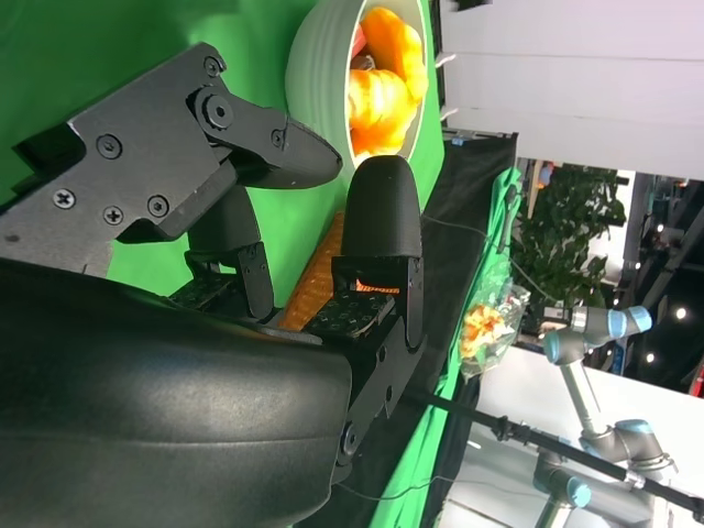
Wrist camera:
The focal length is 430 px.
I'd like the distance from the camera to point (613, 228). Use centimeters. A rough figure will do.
431
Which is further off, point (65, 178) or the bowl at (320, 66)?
bowl at (320, 66)
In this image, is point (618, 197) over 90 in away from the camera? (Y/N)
Y
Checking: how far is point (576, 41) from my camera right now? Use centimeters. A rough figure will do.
195
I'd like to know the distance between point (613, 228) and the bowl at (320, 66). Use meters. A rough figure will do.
4.77
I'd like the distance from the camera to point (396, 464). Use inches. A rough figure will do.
35
